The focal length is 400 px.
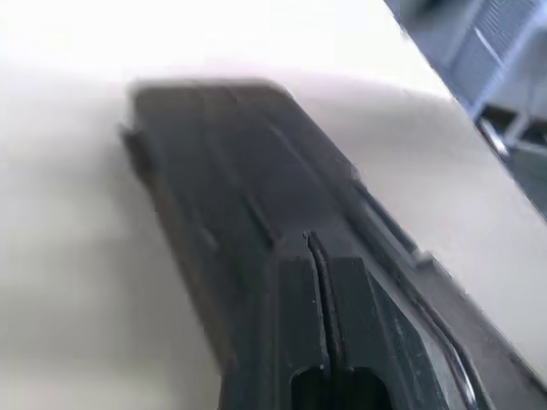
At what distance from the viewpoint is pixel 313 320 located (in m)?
0.063

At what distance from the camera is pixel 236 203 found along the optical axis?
0.446ft

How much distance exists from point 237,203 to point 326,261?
0.066 meters

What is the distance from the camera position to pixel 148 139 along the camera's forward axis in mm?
158

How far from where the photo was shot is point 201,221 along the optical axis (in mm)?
132

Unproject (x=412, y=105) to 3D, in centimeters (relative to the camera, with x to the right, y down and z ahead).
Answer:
(10.7, -7.6, 31.0)

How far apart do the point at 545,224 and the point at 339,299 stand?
23.1 cm

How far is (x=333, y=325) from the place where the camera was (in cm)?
6.2

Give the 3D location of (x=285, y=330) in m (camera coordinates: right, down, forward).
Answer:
(0.002, 0.020, 0.062)

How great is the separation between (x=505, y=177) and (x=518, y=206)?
2.9 cm

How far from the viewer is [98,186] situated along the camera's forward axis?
0.166 metres

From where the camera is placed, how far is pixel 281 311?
0.065 m

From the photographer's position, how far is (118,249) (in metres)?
0.146

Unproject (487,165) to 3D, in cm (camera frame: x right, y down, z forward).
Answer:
(14.5, -2.7, 27.3)

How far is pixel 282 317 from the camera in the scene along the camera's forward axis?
6.4 cm
